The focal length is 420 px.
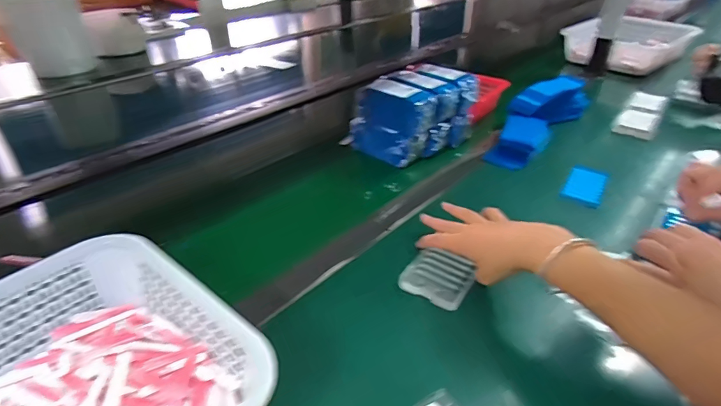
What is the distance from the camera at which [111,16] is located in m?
1.185

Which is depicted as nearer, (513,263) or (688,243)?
(513,263)

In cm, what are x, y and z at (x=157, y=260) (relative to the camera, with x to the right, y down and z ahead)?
(-19.6, 5.6, 40.2)

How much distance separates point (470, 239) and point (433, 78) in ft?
1.231

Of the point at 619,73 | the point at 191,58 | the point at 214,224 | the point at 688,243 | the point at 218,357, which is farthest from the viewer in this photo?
the point at 191,58

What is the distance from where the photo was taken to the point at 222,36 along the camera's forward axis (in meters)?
1.681

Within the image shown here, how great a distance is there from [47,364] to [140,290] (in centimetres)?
9.6

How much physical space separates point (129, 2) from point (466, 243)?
177.9 cm

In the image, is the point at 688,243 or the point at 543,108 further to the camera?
the point at 543,108

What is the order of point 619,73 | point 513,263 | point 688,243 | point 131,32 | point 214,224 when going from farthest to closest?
point 131,32 > point 619,73 > point 214,224 > point 688,243 > point 513,263

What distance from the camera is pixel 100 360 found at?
1.208 ft

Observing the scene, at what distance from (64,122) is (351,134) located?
892 millimetres

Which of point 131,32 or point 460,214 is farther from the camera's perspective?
point 131,32

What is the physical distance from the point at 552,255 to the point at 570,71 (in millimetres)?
919

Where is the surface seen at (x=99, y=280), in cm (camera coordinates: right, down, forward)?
(-26.3, 7.8, 42.1)

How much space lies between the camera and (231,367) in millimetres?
361

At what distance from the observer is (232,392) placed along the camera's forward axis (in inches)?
13.55

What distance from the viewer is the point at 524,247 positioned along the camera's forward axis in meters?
0.401

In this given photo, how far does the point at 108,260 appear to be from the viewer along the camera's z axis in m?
0.416

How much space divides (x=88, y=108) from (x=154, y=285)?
102.8 cm

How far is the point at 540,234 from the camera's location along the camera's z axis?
1.324 feet

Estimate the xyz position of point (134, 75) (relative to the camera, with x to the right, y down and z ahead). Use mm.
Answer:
(-696, -392, 1285)

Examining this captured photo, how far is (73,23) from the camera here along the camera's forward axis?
1.088 metres
